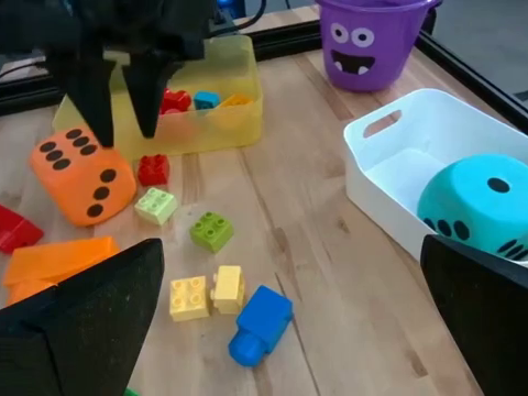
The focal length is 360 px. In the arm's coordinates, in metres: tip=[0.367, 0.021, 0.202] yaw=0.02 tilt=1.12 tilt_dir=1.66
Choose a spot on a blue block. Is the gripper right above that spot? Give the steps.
Blue block: at (265, 317)
Where the gripper would land: below the image
Error right in the image ≈ -0.036 m
Error up in the image ≈ 0.064 m
Image right, in the arm's axes = (cos(yaw), sin(yaw)) = (cos(0.02), sin(0.02)) = (1.000, 0.020)
Image up, in the arm's axes = (-sin(yaw), cos(yaw)) = (-0.020, 1.000)
Move = error right * image right + error up * image up = -0.036 * (1.000, 0.020) + 0.064 * (-0.020, 1.000) = (-0.037, 0.063) m
Goal = tip + move = (0.367, 0.021) + (-0.037, 0.063) = (0.330, 0.084) m
Distance to move = sqrt((-0.037)^2 + 0.063^2) = 0.073 m
Lined up (within 0.02 m)? 0.073 >= 0.02, so no
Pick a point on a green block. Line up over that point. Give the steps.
Green block: at (211, 230)
Where the gripper would land: below the image
Error right in the image ≈ -0.092 m
Error up in the image ≈ 0.159 m
Image right, in the arm's axes = (cos(yaw), sin(yaw)) = (cos(0.02), sin(0.02)) = (1.000, 0.020)
Image up, in the arm's axes = (-sin(yaw), cos(yaw)) = (-0.020, 1.000)
Move = error right * image right + error up * image up = -0.092 * (1.000, 0.020) + 0.159 * (-0.020, 1.000) = (-0.095, 0.157) m
Goal = tip + move = (0.367, 0.021) + (-0.095, 0.157) = (0.272, 0.178) m
Distance to move = sqrt((-0.095)^2 + 0.157^2) = 0.184 m
Lined up before moving (within 0.02 m)? 0.184 >= 0.02, so no
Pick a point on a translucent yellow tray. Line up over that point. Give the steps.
Translucent yellow tray: at (195, 131)
Where the gripper would land: below the image
Error right in the image ≈ -0.123 m
Error up in the image ≈ 0.297 m
Image right, in the arm's axes = (cos(yaw), sin(yaw)) = (cos(0.02), sin(0.02)) = (1.000, 0.020)
Image up, in the arm's axes = (-sin(yaw), cos(yaw)) = (-0.020, 1.000)
Move = error right * image right + error up * image up = -0.123 * (1.000, 0.020) + 0.297 * (-0.020, 1.000) = (-0.129, 0.295) m
Goal = tip + move = (0.367, 0.021) + (-0.129, 0.295) = (0.238, 0.316) m
Distance to move = sqrt((-0.129)^2 + 0.295^2) = 0.322 m
Lined up before moving (within 0.02 m)? 0.322 >= 0.02, so no
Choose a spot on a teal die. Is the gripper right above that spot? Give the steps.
Teal die: at (491, 205)
Where the gripper would land: below the image
Error right in the image ≈ 0.147 m
Error up in the image ≈ 0.124 m
Image right, in the arm's axes = (cos(yaw), sin(yaw)) = (cos(0.02), sin(0.02)) = (1.000, 0.020)
Image up, in the arm's axes = (-sin(yaw), cos(yaw)) = (-0.020, 1.000)
Move = error right * image right + error up * image up = 0.147 * (1.000, 0.020) + 0.124 * (-0.020, 1.000) = (0.145, 0.127) m
Goal = tip + move = (0.367, 0.021) + (0.145, 0.127) = (0.512, 0.148) m
Distance to move = sqrt(0.145^2 + 0.127^2) = 0.193 m
Lined up (within 0.02 m)? 0.193 >= 0.02, so no
